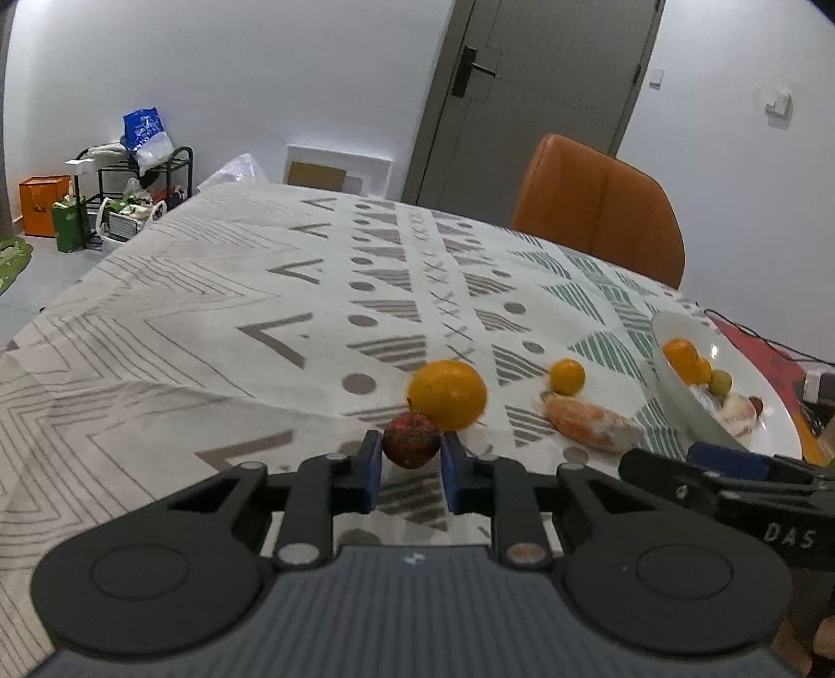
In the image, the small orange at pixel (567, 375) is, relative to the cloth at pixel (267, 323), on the right.
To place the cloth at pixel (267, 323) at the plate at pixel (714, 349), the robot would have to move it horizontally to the right in the image.
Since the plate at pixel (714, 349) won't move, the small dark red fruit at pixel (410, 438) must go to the right in the image to meet it.
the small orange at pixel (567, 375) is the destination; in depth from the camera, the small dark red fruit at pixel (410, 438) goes farther
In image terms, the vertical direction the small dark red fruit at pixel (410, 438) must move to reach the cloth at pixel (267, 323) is up.
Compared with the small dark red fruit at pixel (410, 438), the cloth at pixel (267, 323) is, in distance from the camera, farther.
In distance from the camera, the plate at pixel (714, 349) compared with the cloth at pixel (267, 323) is farther.
